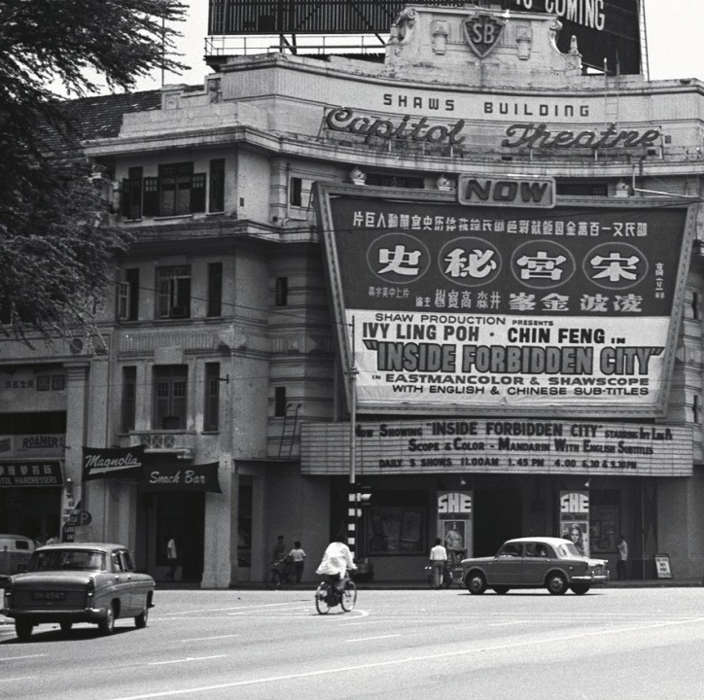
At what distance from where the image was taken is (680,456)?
196 ft

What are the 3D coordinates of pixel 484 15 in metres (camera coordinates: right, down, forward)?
(5.61, -14.15, 63.85)

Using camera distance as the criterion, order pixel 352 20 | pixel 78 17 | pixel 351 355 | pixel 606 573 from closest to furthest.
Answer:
pixel 78 17 < pixel 606 573 < pixel 351 355 < pixel 352 20

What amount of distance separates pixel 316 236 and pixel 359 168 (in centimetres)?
487

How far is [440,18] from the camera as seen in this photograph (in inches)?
2519

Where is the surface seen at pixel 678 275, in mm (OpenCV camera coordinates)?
(12777, -2913, 59195)

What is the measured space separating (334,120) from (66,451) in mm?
17060

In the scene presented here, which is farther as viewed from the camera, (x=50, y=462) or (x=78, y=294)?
(x=50, y=462)

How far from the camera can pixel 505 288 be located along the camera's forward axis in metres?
59.0

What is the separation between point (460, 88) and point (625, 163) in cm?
753

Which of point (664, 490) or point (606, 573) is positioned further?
point (664, 490)

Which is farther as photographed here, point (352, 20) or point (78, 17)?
point (352, 20)

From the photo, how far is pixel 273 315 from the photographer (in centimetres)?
5932

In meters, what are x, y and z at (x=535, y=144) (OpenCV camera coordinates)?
(7.61, -8.54, 62.79)

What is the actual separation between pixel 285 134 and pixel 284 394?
10251 mm

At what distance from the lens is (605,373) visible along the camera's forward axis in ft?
194

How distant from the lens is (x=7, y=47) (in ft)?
93.2

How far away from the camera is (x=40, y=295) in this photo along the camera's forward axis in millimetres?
27883

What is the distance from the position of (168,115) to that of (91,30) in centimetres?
3130

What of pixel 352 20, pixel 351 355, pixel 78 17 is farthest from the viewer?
pixel 352 20

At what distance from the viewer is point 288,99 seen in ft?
200

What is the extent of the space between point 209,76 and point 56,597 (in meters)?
38.6

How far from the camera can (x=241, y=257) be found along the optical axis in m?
58.3
